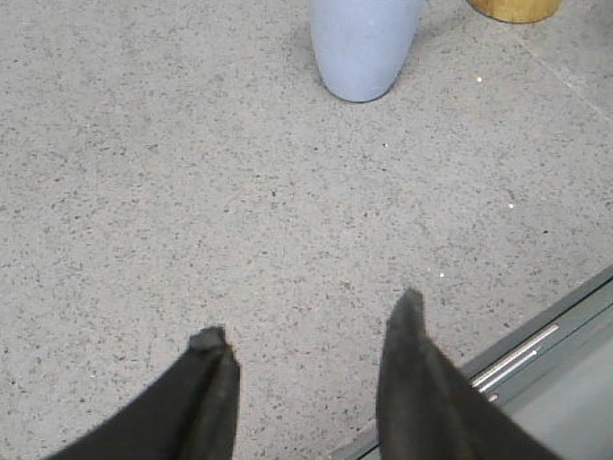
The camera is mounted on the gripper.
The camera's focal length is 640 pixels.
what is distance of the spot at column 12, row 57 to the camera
Approx. 493 millimeters

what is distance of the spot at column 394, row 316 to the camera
Approx. 125 millimeters

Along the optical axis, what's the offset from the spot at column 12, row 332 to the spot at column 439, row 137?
Approx. 74 millimeters

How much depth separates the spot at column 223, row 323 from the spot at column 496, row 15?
Approx. 129 millimeters

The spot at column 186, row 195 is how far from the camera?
Approx. 427 millimeters

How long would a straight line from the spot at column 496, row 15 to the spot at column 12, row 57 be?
Approx. 372 millimeters

